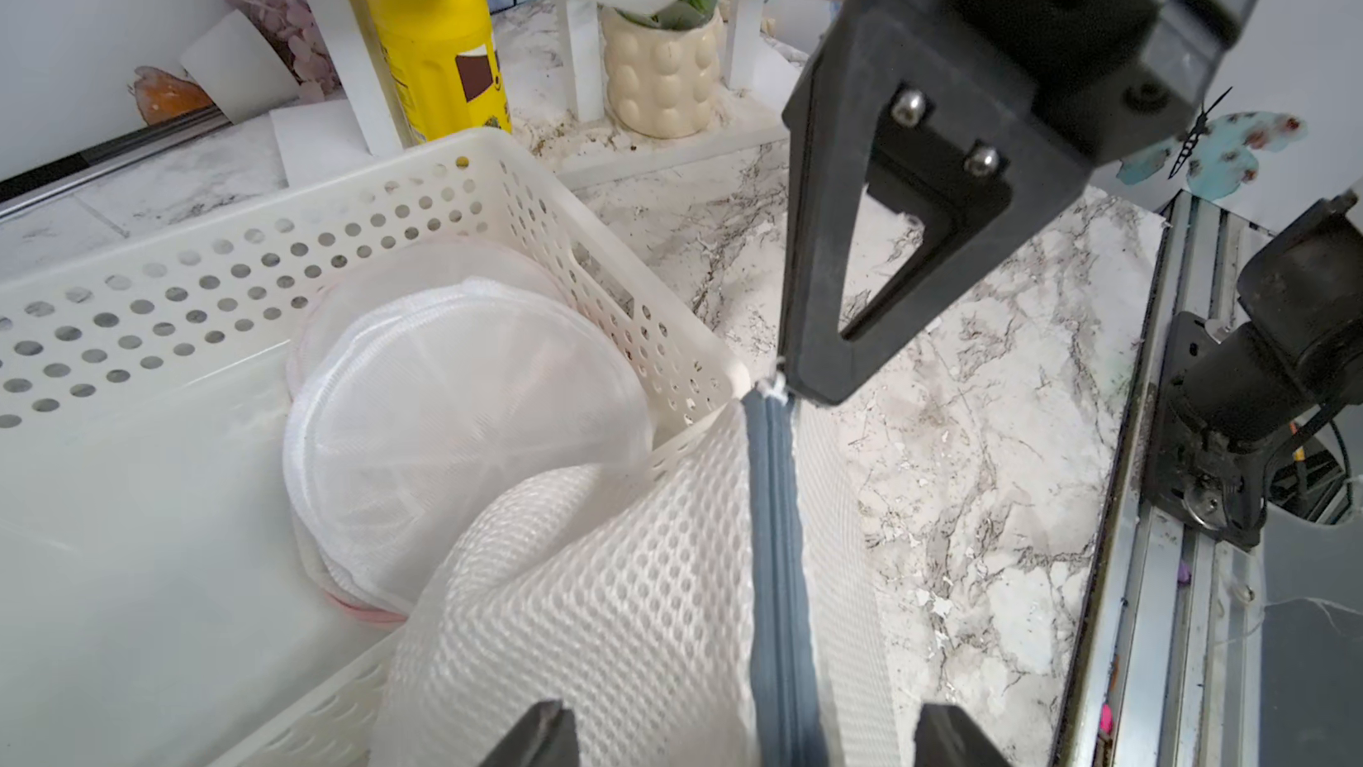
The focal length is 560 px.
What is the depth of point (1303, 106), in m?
0.52
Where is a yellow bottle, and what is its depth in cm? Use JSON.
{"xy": [435, 26], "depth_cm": 35.3}
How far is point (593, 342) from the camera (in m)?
0.31
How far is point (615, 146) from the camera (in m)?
0.47
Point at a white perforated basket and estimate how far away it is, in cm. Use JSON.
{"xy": [160, 681], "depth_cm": 24.0}
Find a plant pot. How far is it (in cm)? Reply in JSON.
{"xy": [662, 68], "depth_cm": 44.4}
